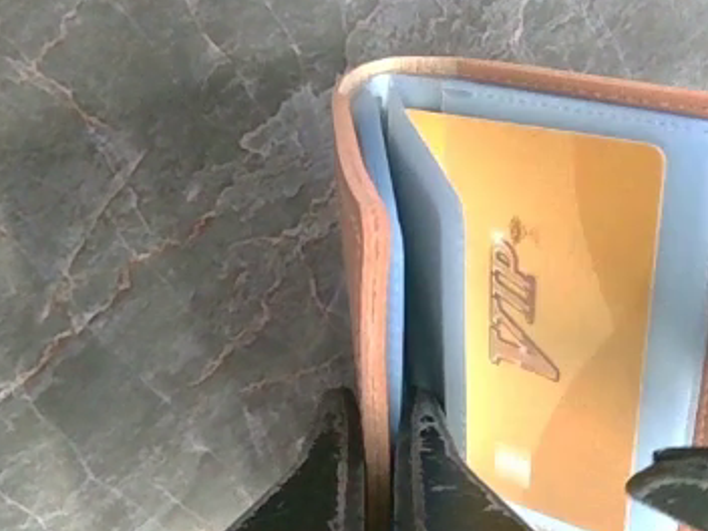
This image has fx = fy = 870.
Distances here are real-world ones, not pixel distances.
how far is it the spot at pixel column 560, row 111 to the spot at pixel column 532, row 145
0.3 in.

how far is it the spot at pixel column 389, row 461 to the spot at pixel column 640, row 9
6.8 in.

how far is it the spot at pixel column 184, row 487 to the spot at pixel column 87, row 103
3.1 in.

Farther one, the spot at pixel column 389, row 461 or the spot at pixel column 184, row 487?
The spot at pixel column 184, row 487.

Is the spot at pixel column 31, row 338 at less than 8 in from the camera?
Yes.

